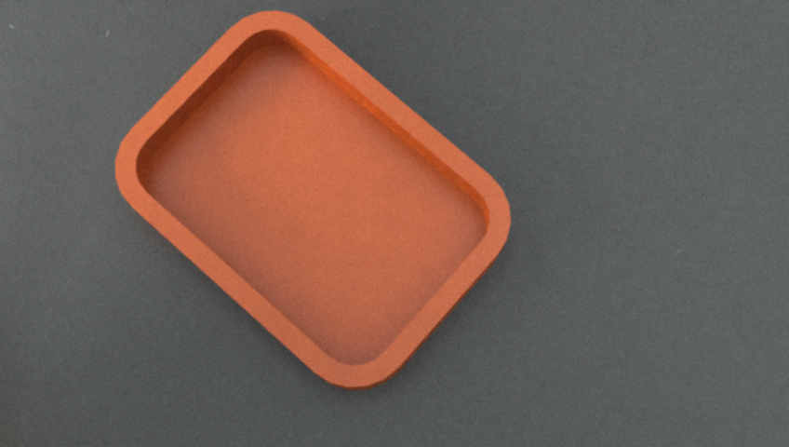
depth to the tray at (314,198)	356 millimetres
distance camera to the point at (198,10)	375 millimetres
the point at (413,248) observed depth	352 millimetres
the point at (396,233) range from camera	353 millimetres
